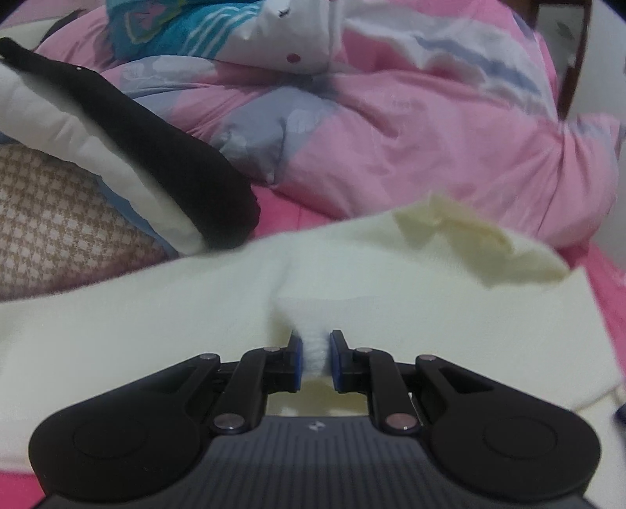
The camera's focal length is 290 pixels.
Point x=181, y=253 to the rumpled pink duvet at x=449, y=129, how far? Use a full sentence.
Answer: The vector from point x=181, y=253 to the rumpled pink duvet at x=449, y=129 has a length of 14.1 inches.
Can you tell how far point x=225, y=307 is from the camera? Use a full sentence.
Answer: From where the picture was taken, point x=225, y=307 is about 8.0 inches away.
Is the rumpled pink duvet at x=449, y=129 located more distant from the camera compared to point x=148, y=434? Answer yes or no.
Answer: yes
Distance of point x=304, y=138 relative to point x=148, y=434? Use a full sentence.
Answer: The estimated distance from point x=304, y=138 to point x=148, y=434 is 13.7 inches.
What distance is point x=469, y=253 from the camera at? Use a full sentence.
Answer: The distance between the lens and point x=469, y=253 is 11.1 inches.
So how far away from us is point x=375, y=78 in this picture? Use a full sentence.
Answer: The z-distance from the camera to point x=375, y=78 is 14.4 inches.
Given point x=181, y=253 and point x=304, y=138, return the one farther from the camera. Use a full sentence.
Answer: Between point x=181, y=253 and point x=304, y=138, the greater distance from the camera belongs to point x=304, y=138.
